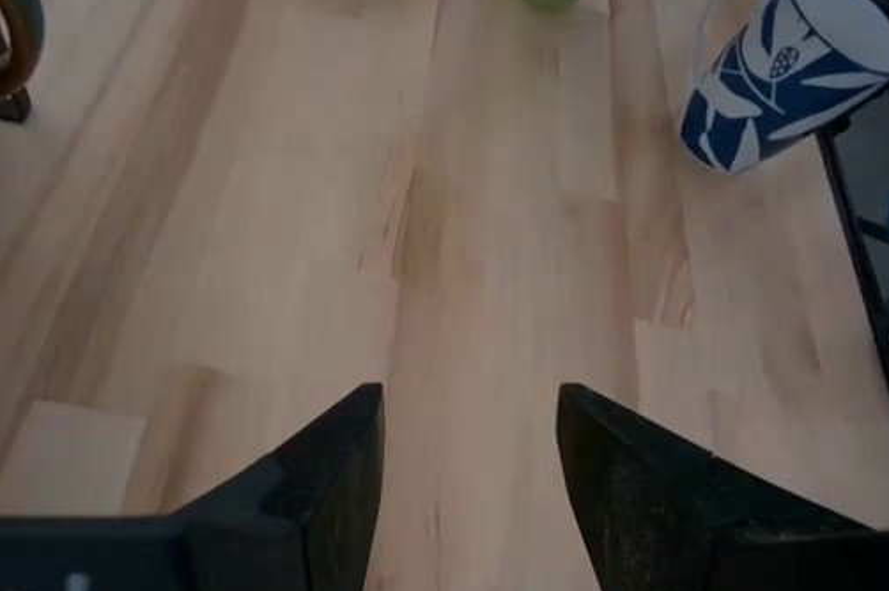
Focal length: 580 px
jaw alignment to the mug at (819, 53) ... 20.8cm right, then 8.5cm up
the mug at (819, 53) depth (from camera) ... 31.8cm
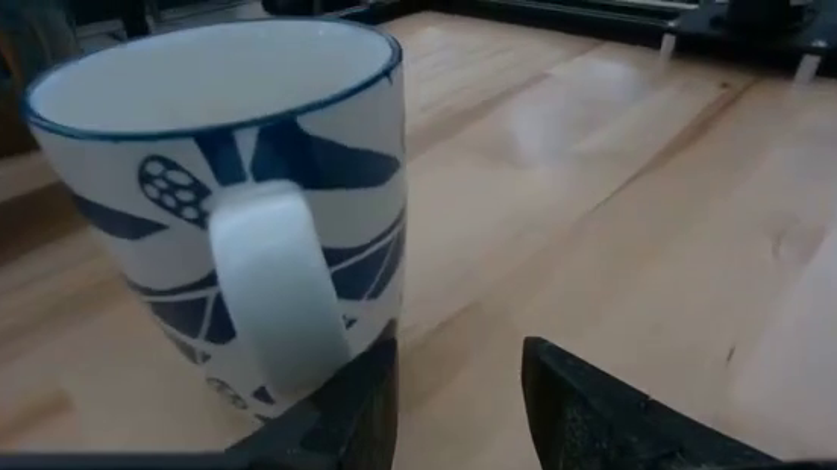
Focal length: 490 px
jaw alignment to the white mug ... 4.8cm left, then 5.0cm up
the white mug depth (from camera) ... 9.0cm
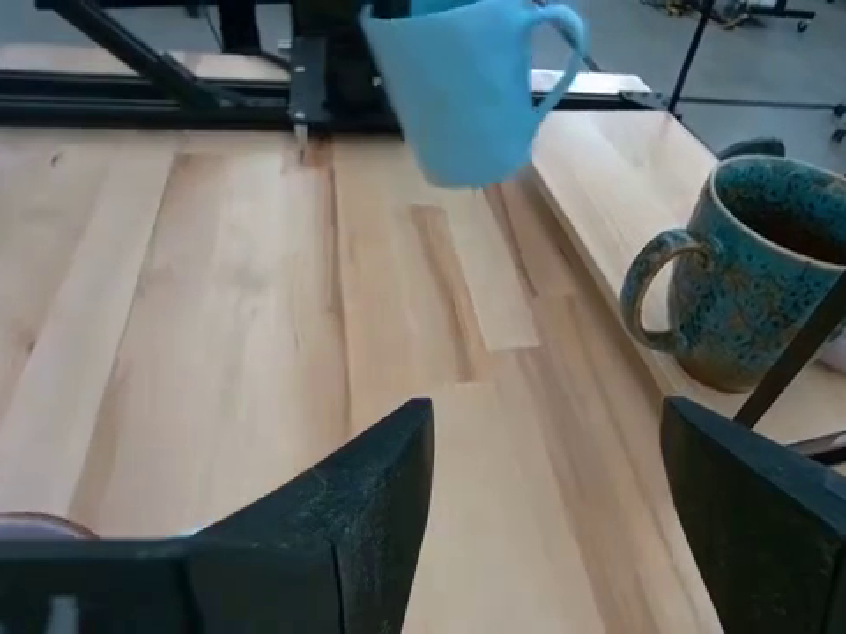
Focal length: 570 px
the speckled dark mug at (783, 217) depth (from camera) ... 33.1cm
